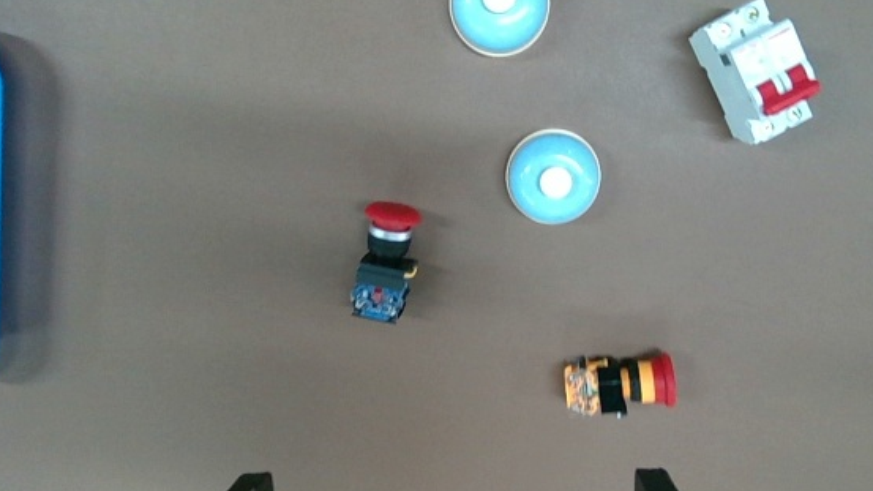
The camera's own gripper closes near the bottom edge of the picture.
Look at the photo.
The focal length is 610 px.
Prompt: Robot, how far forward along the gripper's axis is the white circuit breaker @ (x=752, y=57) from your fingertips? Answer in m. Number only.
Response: 0.189

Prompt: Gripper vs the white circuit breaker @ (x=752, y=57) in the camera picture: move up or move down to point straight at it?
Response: up

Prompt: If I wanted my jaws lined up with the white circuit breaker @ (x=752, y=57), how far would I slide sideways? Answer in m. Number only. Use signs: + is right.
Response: 0.155

